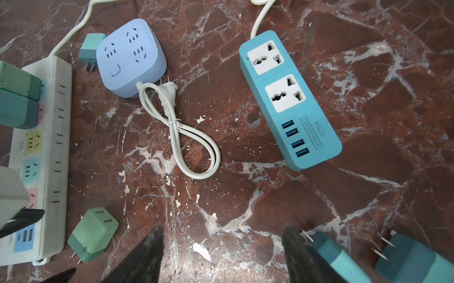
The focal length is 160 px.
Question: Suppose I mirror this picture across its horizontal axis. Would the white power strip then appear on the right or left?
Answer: left

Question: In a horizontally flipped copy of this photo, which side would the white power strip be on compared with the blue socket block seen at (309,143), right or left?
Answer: right

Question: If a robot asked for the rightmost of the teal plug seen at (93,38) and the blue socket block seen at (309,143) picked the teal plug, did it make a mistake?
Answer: yes

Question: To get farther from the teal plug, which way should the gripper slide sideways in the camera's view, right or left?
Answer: right

